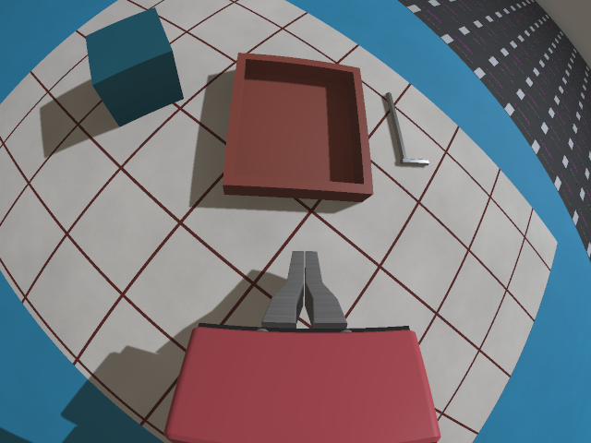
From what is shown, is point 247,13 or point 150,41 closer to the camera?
point 150,41

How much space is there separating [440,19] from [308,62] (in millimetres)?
1879

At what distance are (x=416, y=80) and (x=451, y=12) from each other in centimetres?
199.9

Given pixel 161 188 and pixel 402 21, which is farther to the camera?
pixel 402 21

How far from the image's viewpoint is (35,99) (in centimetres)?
16.7

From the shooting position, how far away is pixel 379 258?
19.0cm

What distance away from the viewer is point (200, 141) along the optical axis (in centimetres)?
18.5

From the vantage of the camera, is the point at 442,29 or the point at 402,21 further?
the point at 442,29

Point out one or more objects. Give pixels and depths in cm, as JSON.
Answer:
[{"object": "cube", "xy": [133, 66], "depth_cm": 13.5}, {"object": "tray", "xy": [297, 130], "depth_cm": 19.6}, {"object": "hex key", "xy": [400, 137], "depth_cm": 20.9}]

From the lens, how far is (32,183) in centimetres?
15.6

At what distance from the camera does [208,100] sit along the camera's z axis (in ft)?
0.632

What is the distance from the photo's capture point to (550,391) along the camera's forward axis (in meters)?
0.196

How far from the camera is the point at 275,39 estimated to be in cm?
21.5

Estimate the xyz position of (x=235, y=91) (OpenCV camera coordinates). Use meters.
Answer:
(-0.039, -0.084, 0.177)

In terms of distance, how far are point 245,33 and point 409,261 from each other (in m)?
0.221

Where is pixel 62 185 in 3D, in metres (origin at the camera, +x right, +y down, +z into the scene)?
(-0.161, -0.025, 0.161)

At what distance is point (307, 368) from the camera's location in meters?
0.097

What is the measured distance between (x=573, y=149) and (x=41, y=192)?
2605 millimetres
